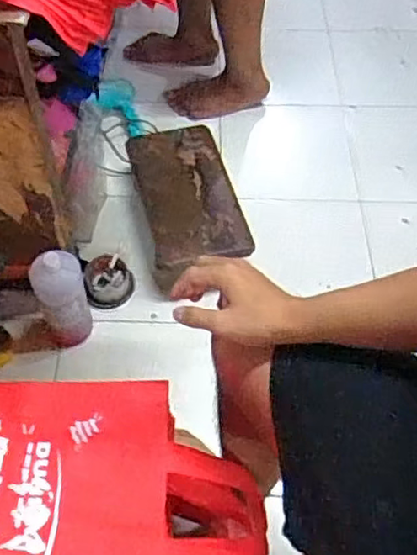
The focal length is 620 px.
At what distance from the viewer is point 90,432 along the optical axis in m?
0.727

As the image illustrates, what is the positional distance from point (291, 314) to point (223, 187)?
0.727m

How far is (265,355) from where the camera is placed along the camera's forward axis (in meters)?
0.607

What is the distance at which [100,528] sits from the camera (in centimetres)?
68.3

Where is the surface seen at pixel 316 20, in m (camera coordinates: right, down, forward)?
(0.321, -0.768, 1.791)

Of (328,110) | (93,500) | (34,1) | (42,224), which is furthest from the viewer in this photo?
(328,110)

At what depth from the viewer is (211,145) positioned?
1.351 metres

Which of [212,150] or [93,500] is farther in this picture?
[212,150]

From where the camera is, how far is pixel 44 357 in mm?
1192

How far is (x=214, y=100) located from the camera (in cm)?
152.8

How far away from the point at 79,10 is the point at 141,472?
0.488 meters

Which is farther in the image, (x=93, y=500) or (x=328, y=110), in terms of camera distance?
(x=328, y=110)

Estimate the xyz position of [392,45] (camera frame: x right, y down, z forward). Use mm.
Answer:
(524, -664, 1729)

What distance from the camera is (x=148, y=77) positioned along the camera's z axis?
1678 mm

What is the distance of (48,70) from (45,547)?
67.5cm

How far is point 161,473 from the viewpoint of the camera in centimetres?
71.7

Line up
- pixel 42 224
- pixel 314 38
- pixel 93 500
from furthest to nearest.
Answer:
1. pixel 314 38
2. pixel 42 224
3. pixel 93 500

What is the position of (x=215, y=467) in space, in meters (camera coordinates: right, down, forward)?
(0.007, 0.215, 0.754)

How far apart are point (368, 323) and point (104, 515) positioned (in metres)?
0.355

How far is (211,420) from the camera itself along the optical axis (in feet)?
3.969

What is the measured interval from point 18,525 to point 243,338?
0.319 metres

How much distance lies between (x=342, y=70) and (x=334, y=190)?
0.330m

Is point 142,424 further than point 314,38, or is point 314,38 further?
point 314,38
